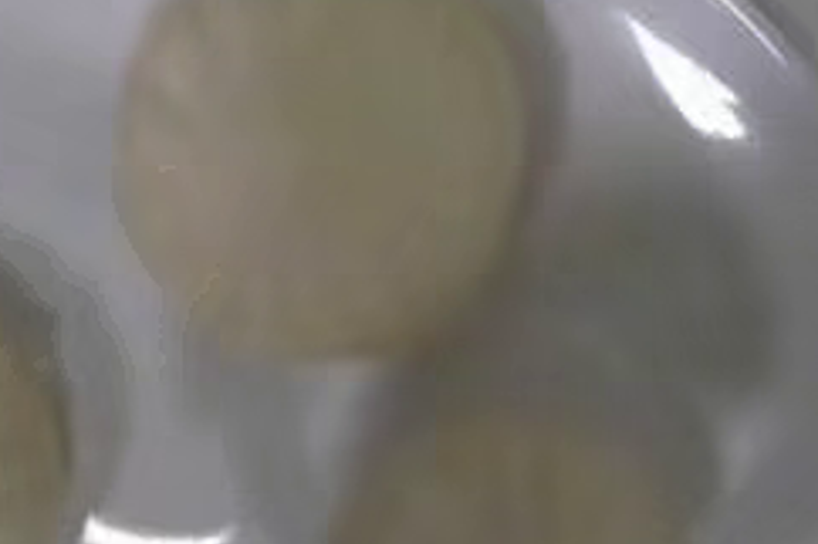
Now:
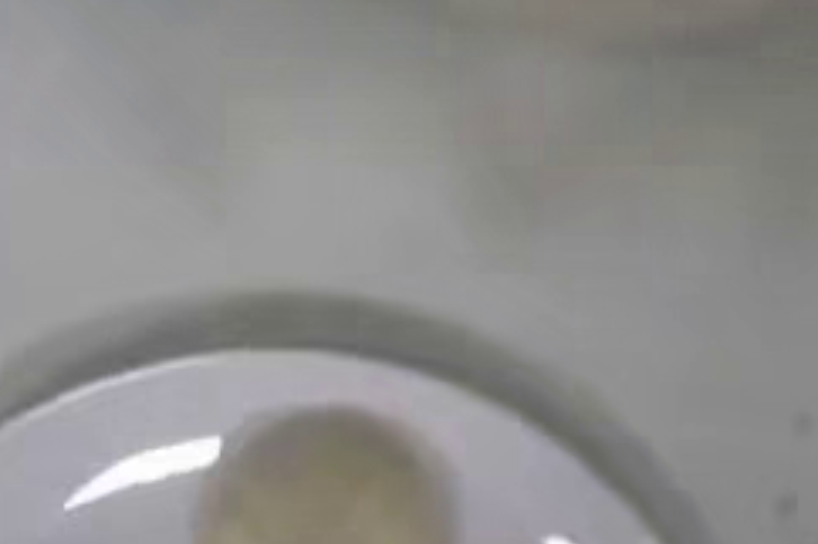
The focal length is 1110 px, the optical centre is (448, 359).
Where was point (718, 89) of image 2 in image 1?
out of view
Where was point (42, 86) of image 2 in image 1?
out of view
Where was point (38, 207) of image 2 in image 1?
out of view
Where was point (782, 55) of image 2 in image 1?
out of view
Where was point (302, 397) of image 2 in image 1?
out of view
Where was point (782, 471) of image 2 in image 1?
out of view
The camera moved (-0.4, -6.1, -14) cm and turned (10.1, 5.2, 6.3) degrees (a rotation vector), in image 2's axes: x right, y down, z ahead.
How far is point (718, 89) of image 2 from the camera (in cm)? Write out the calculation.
Same point in image 1: out of view, so can't triangulate
Depth by eye ≈ 41.9 cm
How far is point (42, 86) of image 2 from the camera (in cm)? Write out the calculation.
Same point in image 1: out of view, so can't triangulate
Depth by eye ≈ 38.5 cm
